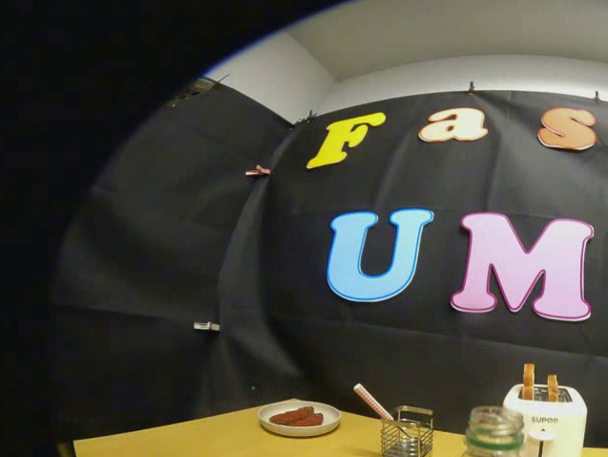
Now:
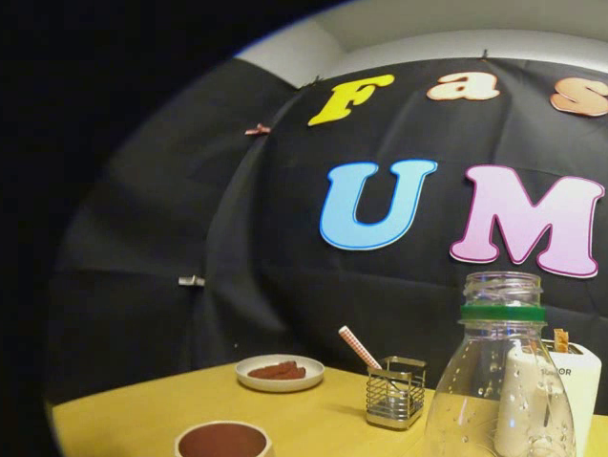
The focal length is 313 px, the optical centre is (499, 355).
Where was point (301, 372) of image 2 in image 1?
[319, 418]
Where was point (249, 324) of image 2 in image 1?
[264, 368]
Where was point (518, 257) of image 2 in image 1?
[515, 305]
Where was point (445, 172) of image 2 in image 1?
[441, 221]
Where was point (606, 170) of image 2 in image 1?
[595, 207]
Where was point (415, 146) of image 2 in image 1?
[411, 193]
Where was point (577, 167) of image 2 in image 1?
[567, 207]
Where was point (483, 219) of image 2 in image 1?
[480, 268]
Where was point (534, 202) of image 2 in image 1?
[527, 248]
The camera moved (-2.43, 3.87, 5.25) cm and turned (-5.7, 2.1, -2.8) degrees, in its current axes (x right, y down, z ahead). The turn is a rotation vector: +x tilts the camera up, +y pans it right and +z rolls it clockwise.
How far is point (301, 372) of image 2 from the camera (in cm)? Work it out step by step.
Same point in image 1: (319, 418)
Lens distortion: too large to triangulate
Depth by eye ~ 58.0 cm
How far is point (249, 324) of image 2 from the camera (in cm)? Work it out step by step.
Same point in image 1: (264, 368)
Lens distortion: too large to triangulate
Depth by eye ~ 74.8 cm
